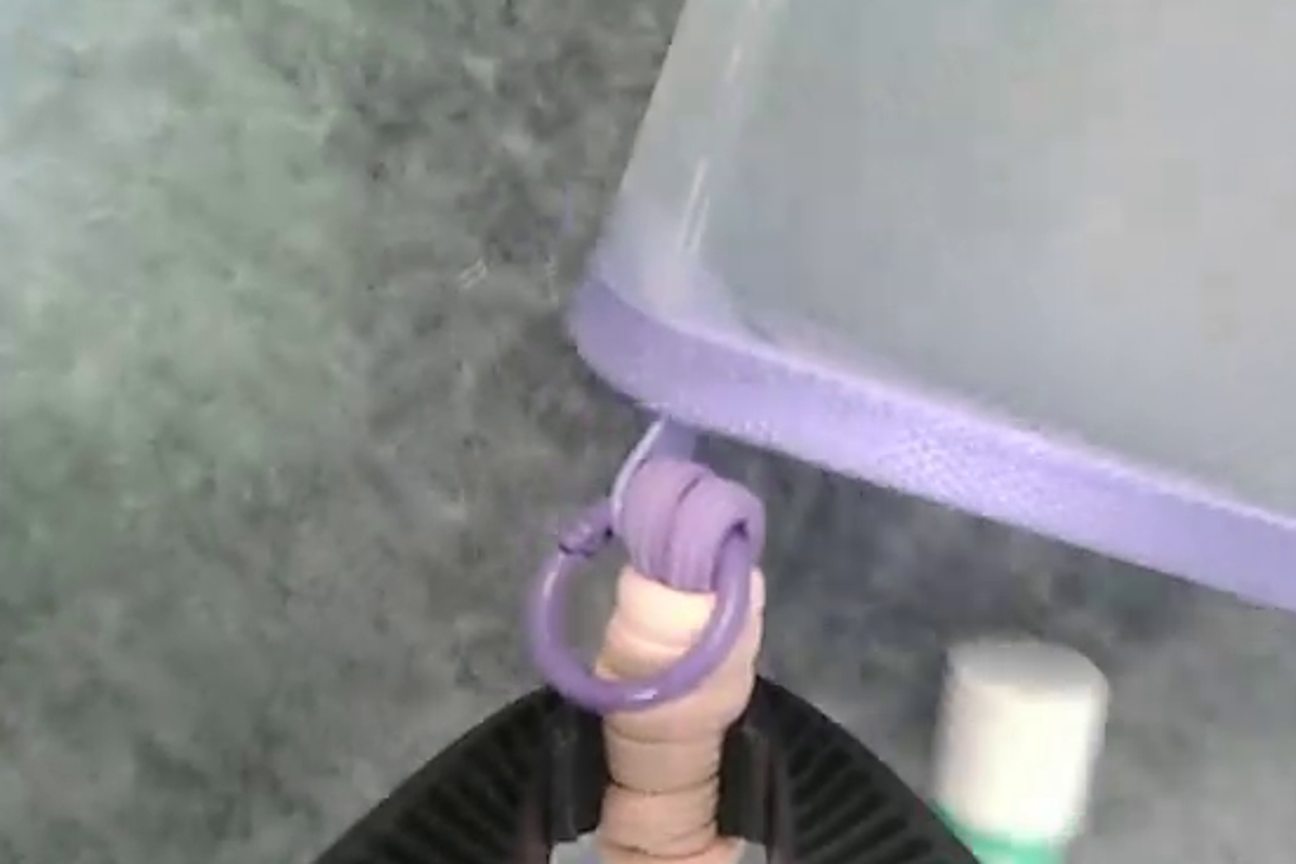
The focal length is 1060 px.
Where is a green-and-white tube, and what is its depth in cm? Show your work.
Position in the image: (1016, 771)
Opposite edges: (934, 771), (1090, 798)
Size in the image = √((1090 − 934)² + (798 − 771)²) = 158 px
Physical size ≈ 2.0 cm
Distance from the camera = focal length × physical size / size in the image = 1060 × 2.0 / 158 = 13.4 cm
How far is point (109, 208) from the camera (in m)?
0.126
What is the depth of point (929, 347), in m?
0.134
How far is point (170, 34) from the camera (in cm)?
11.9
